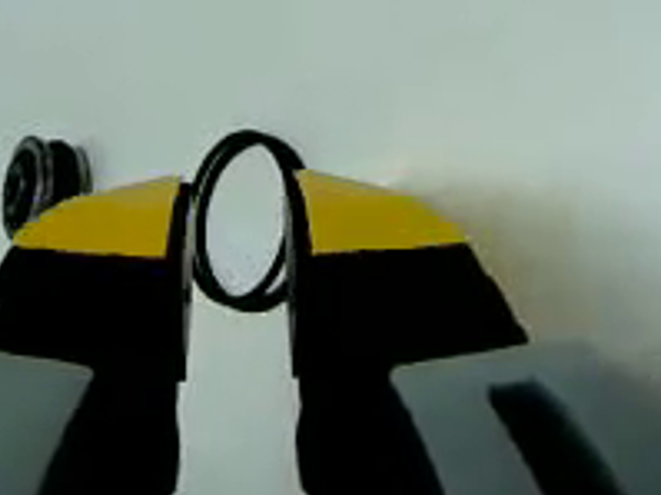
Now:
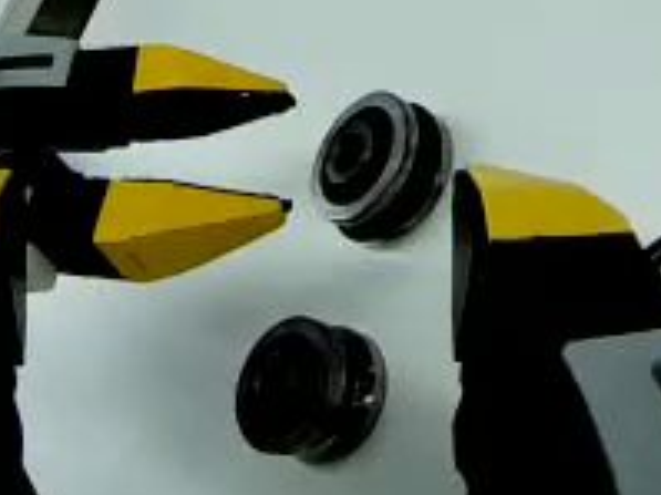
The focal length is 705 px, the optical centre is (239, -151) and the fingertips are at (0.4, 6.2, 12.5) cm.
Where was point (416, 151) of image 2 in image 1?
[55, 169]
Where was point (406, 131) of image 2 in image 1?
[44, 160]
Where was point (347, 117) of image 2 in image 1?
[10, 165]
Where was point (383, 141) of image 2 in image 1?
[32, 170]
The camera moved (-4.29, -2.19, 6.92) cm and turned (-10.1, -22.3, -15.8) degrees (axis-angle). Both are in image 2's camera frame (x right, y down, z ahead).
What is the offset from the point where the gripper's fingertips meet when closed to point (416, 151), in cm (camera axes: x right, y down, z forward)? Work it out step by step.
Same point in image 1: (55, 169)
Lens distortion: noticeable, but triangulation still works here
Corrected for the turn = (55, 169) rotated by (10.1, 22.3, 15.8) degrees = (277, 0)
Disparity in y = 0 − 151 = -151 px
Pixels from centre = 0 − (-151) = 151 px
Depth = (focal length × move down − pixels from centre × move ahead) ÷ disparity = (705 × (-2.19) − 151 × 6.92) ÷ (-151) = (-1543.95 − 1044.92) ÷ (-151) = -2588.87 ÷ (-151) = 17.1 cm
Right of the camera ≈ 4.7 cm
Down from the camera ≈ 8.0 cm
From the fingertips = (right, down, depth) − fingertips = (4.7, 8.0, 17.1) − (0.4, 6.2, 12.5) = (4.3, 1.8, 4.6) cm
Is that point where the fingertips would close? no
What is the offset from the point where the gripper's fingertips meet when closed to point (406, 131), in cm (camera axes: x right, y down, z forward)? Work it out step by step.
Same point in image 1: (44, 160)
Lens distortion: noticeable, but triangulation still works here
Corrected for the turn = (44, 160) rotated by (10.1, 22.3, 15.8) degrees = (270, -11)
Disparity in y = -11 − 131 = -142 px
Pixels from centre = -11 − (-151) = 140 px
Depth = (focal length × move down − pixels from centre × move ahead) ÷ disparity = (705 × (-2.19) − 140 × 6.92) ÷ (-142) = (-1543.95 − 968.8) ÷ (-142) = -2512.75 ÷ (-142) = 17.7 cm
Right of the camera ≈ 4.5 cm
Down from the camera ≈ 7.7 cm
From the fingertips = (right, down, depth) − fingertips = (4.5, 7.7, 17.7) − (0.4, 6.2, 12.5) = (4.1, 1.5, 5.2) cm
Is that point where the fingertips would close? no
